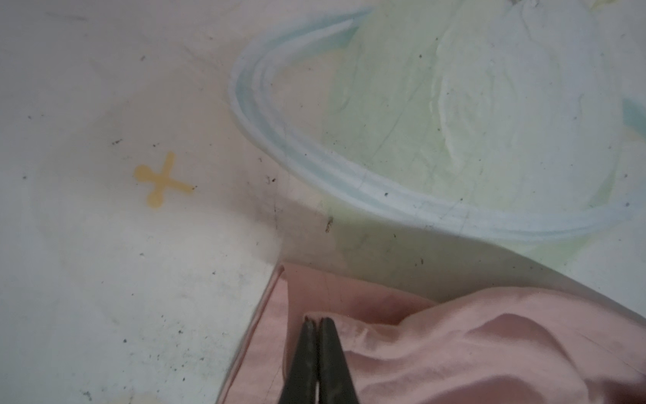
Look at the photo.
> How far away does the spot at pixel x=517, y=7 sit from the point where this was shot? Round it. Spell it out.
Fourteen centimetres
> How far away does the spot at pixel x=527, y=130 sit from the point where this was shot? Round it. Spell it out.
Fifteen centimetres
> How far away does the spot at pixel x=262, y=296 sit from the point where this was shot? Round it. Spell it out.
Thirteen centimetres
